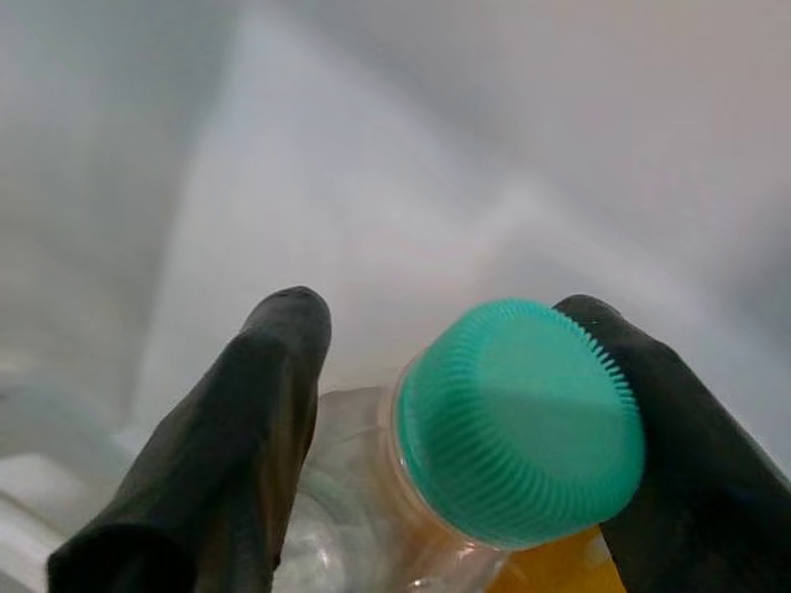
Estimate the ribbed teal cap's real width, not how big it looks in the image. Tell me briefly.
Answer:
The width across the ribbed teal cap works out to 1.3 in.
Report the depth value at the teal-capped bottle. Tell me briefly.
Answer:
The z-distance from the camera to the teal-capped bottle is 2.4 in.
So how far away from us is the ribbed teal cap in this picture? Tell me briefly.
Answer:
The ribbed teal cap sits 2.5 in from the camera.
